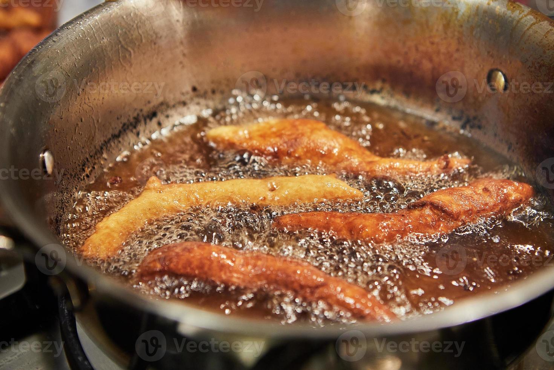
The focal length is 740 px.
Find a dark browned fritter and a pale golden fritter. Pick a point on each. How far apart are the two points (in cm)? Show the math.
Dark browned fritter: at (321, 148), depth ≈ 39.4 cm
Pale golden fritter: at (210, 197), depth ≈ 36.4 cm
Offset across the image ≈ 6.2 cm
Depth offset = 39.4 - 36.4 = 3.0 cm
Distance = √(offset across the image² + depth offset²) = √(6.2² + 3.0²) = 6.9 cm
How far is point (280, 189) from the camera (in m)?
0.366
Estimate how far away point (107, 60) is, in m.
0.395
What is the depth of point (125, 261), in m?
0.334
